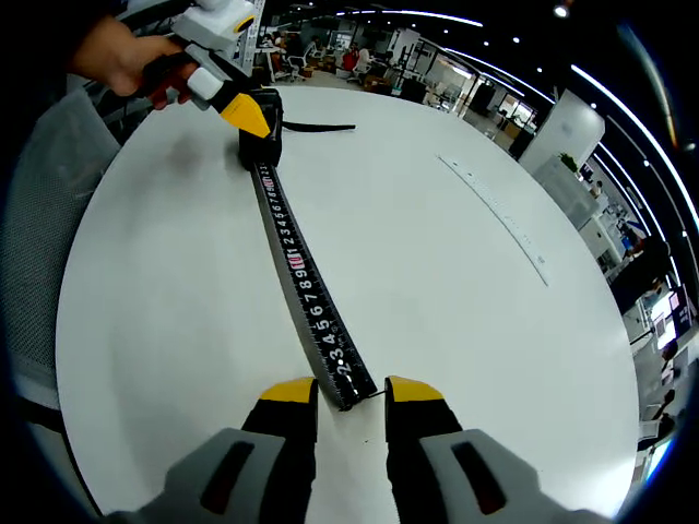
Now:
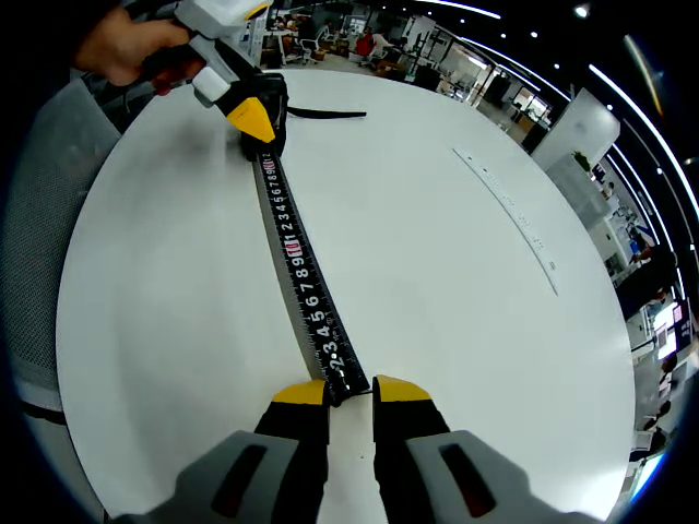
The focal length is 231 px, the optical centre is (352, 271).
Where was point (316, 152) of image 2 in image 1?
[310, 163]
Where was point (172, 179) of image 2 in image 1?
[172, 189]
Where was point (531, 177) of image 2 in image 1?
[519, 182]
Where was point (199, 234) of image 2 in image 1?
[201, 240]
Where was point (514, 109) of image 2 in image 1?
[500, 117]
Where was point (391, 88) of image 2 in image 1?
[379, 102]
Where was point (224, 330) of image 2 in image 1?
[228, 330]
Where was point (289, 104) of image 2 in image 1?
[284, 118]
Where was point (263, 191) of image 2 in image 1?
[265, 204]
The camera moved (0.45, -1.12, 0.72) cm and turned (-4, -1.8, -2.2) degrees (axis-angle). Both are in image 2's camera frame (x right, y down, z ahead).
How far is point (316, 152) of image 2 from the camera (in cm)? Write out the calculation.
In image 1: (310, 163)
Lens distortion: too large to triangulate
Depth by eye: about 22.8 cm
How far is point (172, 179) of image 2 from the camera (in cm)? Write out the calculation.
In image 1: (172, 189)
Lens distortion: too large to triangulate
Depth by eye: about 16.6 cm
